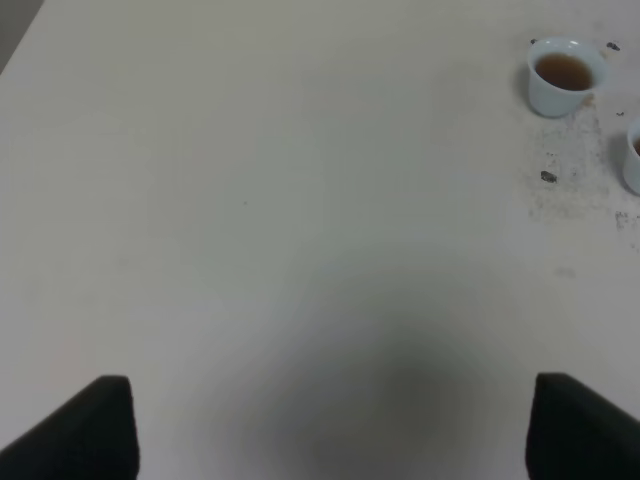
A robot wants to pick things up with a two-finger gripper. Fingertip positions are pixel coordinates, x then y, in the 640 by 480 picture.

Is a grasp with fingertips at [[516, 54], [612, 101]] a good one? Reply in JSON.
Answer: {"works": true}

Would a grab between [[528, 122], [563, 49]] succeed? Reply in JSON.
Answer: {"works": true}

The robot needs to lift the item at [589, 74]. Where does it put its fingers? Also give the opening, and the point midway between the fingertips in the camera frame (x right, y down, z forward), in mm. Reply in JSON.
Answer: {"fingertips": [[500, 72], [611, 108]], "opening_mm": 84, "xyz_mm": [171, -115, 456]}

